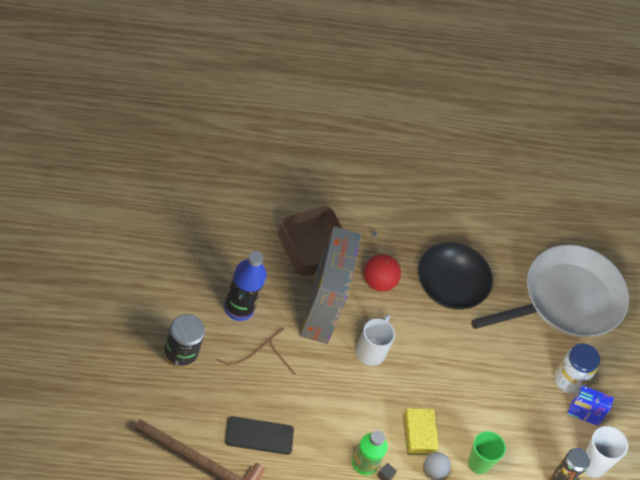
(1) Depth reading at the box at pixel (590,405)? Say it as you would aloud.
Solution: fourteen feet
(2) 6 feet: is the bottle at pixel (369,453) farther than that from the camera?
Solution: yep
(3) what is distance of the spot at pixel (233,271) to the camera
Say it as you would aloud.
Solution: fifteen feet
(4) What depth does the camera see the bowl at pixel (455,276) at? Say it as you would aloud.
Solution: fifteen feet
(5) Guess how far the tray at pixel (307,237) is from the lens. Say it as you would aloud.
Solution: fifteen feet
(6) If I'm looking through this camera, how far away is the spot at pixel (591,348)? Say it as you would aloud.
Solution: fourteen feet
(7) the depth at the spot at pixel (595,380)? Say it as you would aloud.
Solution: fifteen feet
(8) What's the camera's distance to the spot at pixel (569,310)? Say it as you would aloud.
Solution: fifteen feet
